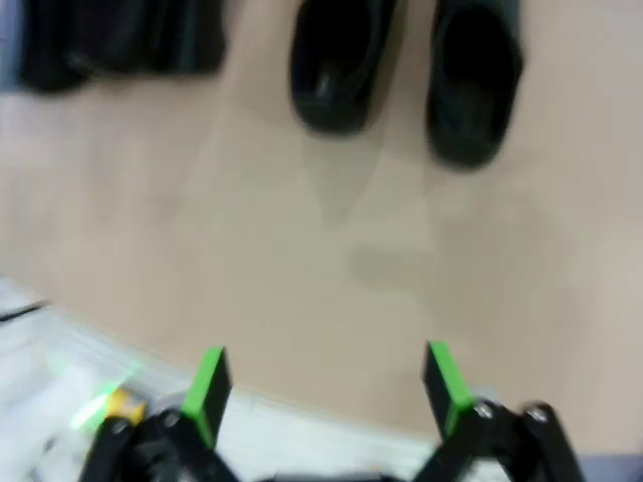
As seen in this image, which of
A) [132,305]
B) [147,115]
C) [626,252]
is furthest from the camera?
[132,305]

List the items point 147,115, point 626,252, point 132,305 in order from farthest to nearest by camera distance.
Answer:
1. point 132,305
2. point 147,115
3. point 626,252

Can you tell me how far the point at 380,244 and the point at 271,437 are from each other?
1.412 feet

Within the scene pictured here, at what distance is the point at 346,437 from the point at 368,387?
233mm

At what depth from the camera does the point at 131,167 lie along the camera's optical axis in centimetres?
40.4

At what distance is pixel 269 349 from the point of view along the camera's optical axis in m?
0.398

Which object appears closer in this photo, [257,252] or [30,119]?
[257,252]

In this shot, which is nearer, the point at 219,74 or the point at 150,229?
the point at 219,74

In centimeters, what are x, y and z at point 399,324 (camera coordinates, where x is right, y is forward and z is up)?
(7.9, 36.2, -7.9)

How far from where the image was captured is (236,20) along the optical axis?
0.349 m

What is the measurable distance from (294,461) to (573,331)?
50.4 centimetres

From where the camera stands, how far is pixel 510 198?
12.57 inches

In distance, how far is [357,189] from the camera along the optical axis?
35.1 centimetres

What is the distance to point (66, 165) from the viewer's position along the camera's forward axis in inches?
16.93

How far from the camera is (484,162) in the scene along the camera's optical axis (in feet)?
0.906

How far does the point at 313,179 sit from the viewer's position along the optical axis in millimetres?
359

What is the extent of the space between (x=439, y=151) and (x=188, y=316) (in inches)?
13.05

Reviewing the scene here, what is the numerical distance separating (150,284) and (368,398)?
0.969 ft

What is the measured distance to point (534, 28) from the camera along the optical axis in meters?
0.282

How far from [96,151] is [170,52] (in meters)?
0.203

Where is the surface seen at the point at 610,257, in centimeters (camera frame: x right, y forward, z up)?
(30.7, 30.2, -1.0)

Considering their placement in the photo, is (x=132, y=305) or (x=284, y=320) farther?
(x=132, y=305)

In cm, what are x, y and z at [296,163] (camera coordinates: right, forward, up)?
(-2.5, 36.0, 8.5)
